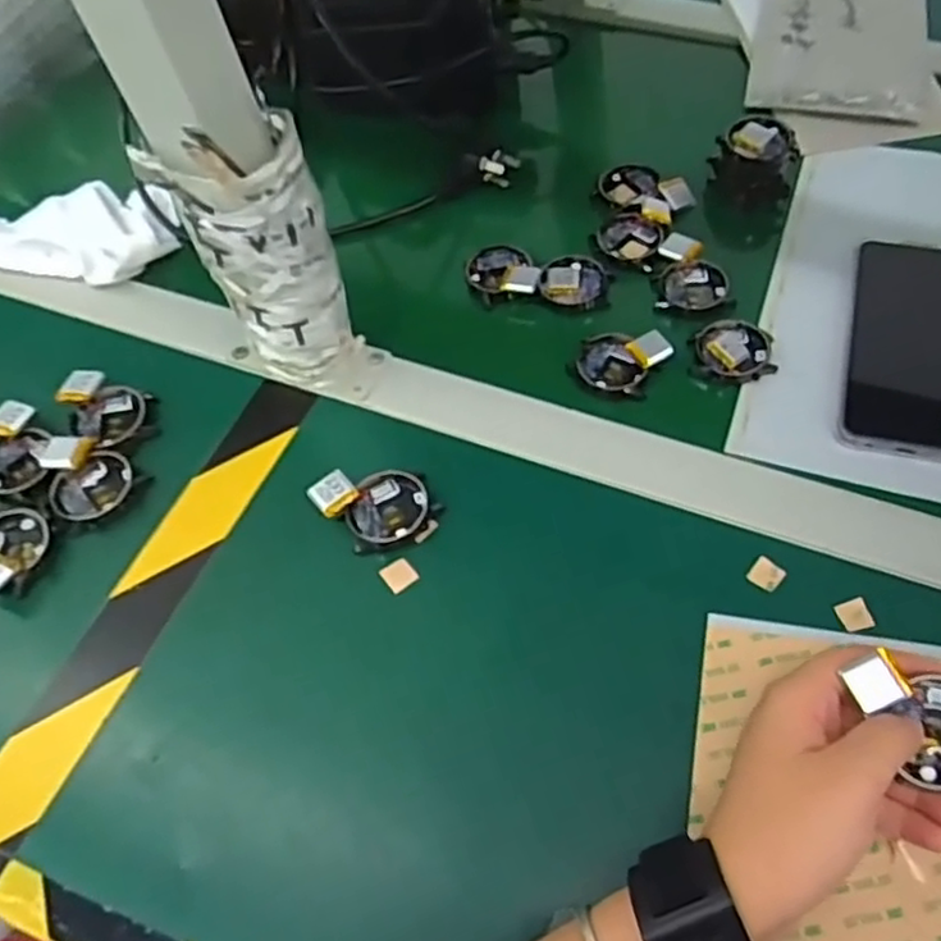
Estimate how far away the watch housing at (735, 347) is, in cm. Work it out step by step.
Endpoints: (693, 348), (772, 348)
Physical size ~ 4.9 cm
Apparent size = 772 - 693 = 79 px
Focal length ~ 820 px
Distance = focal length * physical size / apparent size = 820 * 4.9 / 79 = 50.9 cm
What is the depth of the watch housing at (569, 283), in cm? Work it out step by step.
Endpoints: (538, 283), (609, 283)
Physical size ~ 4.7 cm
Apparent size = 609 - 538 = 71 px
Distance = focal length * physical size / apparent size = 820 * 4.7 / 71 = 54.3 cm
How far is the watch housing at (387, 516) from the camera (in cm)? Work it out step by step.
Endpoints: (344, 511), (442, 511)
Physical size ~ 5.4 cm
Apparent size = 442 - 344 = 98 px
Distance = focal length * physical size / apparent size = 820 * 5.4 / 98 = 45.2 cm
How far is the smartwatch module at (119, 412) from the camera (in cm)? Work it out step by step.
Endpoints: (72, 415), (150, 415)
Physical size ~ 4.7 cm
Apparent size = 150 - 72 = 78 px
Distance = focal length * physical size / apparent size = 820 * 4.7 / 78 = 49.4 cm
